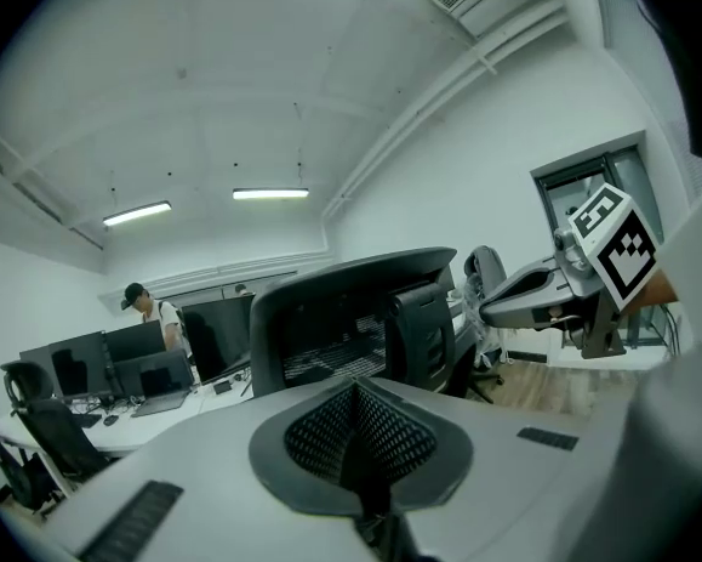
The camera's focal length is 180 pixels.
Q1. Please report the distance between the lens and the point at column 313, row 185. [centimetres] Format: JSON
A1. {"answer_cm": 361.6}

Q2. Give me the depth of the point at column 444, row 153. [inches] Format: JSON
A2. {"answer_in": 74.8}

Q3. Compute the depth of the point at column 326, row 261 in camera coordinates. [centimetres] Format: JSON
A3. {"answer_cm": 454.9}

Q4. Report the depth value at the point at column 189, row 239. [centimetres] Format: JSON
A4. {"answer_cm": 302.3}

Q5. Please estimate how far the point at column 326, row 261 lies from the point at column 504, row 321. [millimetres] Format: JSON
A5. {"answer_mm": 4485}

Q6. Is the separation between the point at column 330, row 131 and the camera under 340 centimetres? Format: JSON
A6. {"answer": true}

